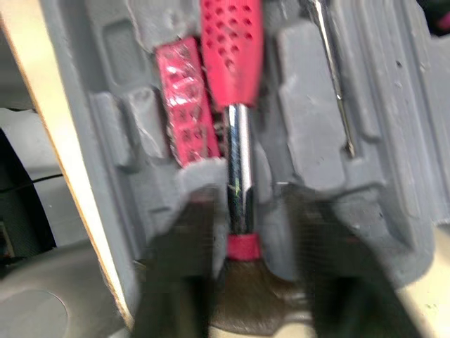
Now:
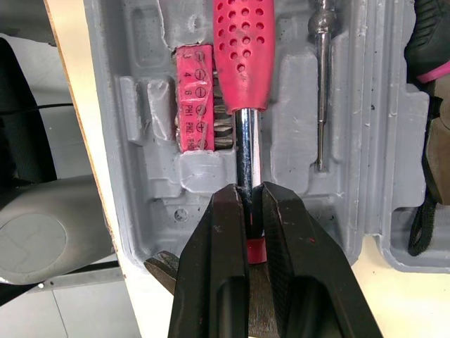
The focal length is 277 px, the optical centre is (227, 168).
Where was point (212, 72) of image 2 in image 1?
[200, 66]
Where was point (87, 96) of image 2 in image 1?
[65, 131]
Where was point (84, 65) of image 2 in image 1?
[58, 98]
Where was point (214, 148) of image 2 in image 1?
[220, 154]
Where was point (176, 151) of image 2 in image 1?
[174, 169]
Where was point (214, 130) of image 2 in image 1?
[216, 133]
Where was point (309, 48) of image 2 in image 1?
[304, 20]
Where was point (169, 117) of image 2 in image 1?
[160, 130]
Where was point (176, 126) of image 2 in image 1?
[170, 137]
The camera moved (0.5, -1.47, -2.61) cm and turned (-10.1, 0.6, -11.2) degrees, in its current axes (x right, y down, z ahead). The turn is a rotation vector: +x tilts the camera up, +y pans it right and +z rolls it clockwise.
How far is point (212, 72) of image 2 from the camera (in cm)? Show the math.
Same point in image 1: (200, 66)
Lens distortion: small
Without the rotation = (200, 66) rotated by (10.1, -0.6, 11.2) degrees = (222, 2)
Shift in y = 2 - 72 = -70 px
Pixels from centre = 2 - 168 = -166 px
Depth = (focal length * move down - pixels from centre * move ahead) / shift = (277 * (-1.47) - (-166) * (-2.61)) / (-70) = (-407.19 - 433.26) / (-70) = -840.45 / (-70) = 12.0 cm
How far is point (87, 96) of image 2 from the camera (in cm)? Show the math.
Same point in image 1: (65, 131)
Lens distortion: small
Without the rotation = (65, 131) rotated by (10.1, -0.6, 11.2) degrees = (68, 46)
Shift in y = 46 - 96 = -50 px
Pixels from centre = 46 - 168 = -122 px
Depth = (focal length * move down - pixels from centre * move ahead) / shift = (277 * (-1.47) - (-122) * (-2.61)) / (-50) = (-407.19 - 318.42) / (-50) = -725.61 / (-50) = 14.5 cm
